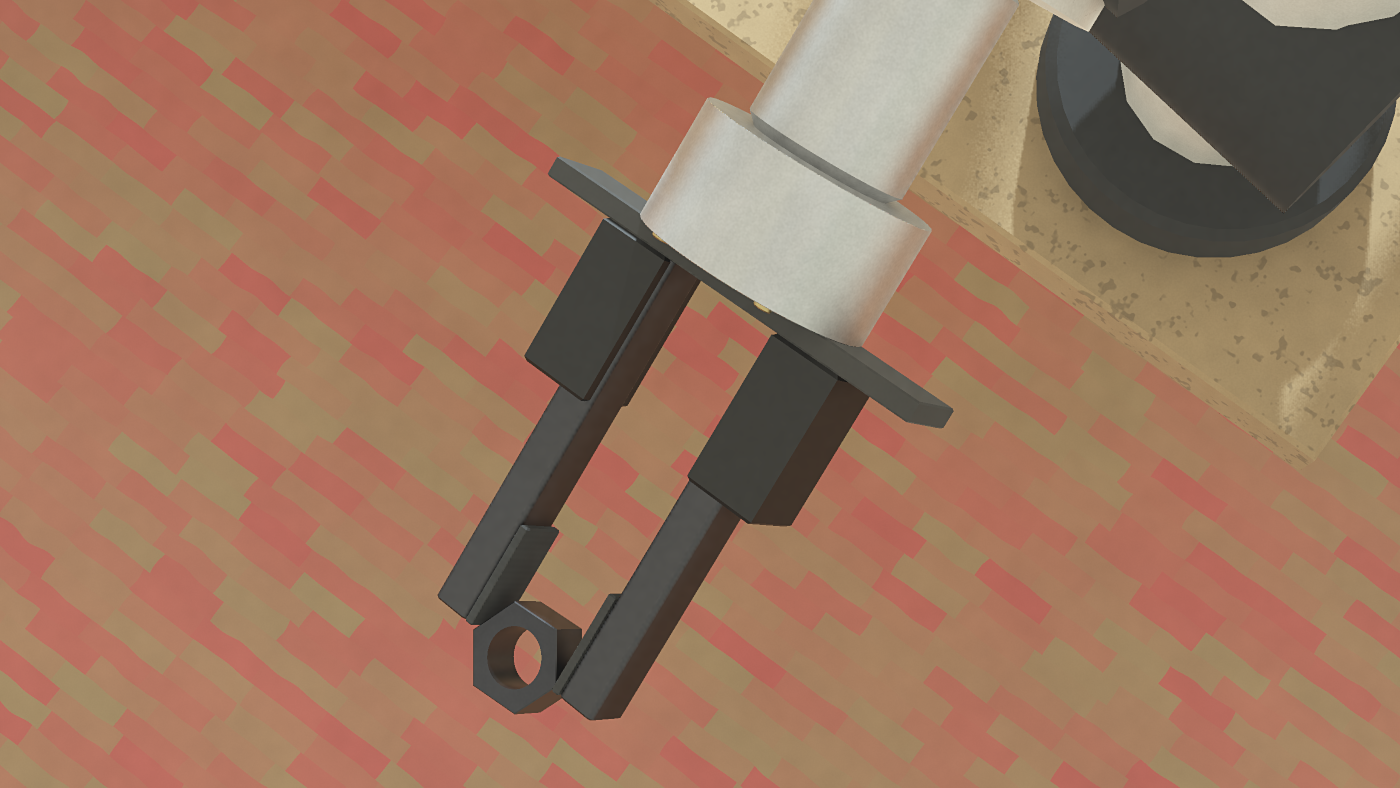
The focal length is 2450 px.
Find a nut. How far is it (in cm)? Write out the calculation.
Position in the image: (500, 655)
Edge pixels: (494, 699), (552, 610)
Size in the image = √((552 - 494)² + (699 - 610)²) = 106 px
Physical size ≈ 2.8 cm
Distance from the camera = focal length × physical size / size in the image = 2450 × 2.8 / 106 = 64.7 cm
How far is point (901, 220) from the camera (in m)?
0.60
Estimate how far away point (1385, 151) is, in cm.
98.6
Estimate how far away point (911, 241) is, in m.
0.61
